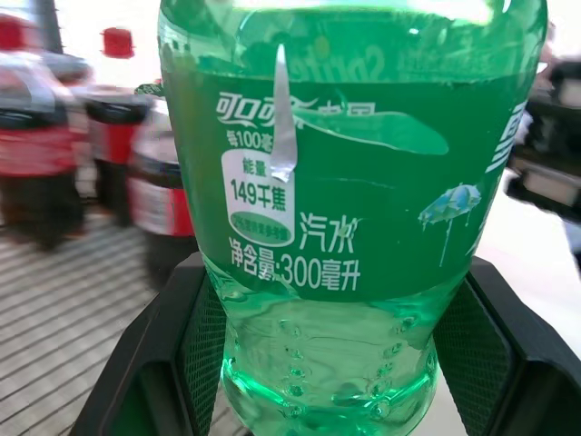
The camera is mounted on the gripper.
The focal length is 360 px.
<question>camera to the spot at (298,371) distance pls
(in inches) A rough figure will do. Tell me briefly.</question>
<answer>I'd estimate 3 inches.</answer>
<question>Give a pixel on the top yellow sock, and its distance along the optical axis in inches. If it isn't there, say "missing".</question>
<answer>missing</answer>
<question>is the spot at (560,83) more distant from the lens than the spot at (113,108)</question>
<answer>no</answer>
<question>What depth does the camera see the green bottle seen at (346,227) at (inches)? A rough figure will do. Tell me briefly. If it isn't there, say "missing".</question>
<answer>It's about 2 inches away.</answer>
